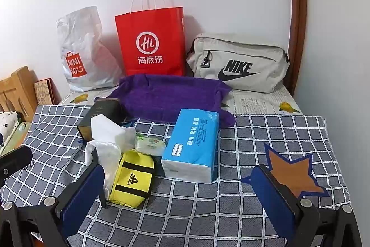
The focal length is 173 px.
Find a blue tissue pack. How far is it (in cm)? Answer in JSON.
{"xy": [192, 144], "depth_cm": 30.6}
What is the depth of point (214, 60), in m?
0.55
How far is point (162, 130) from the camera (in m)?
0.43
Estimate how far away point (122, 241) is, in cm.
21.0
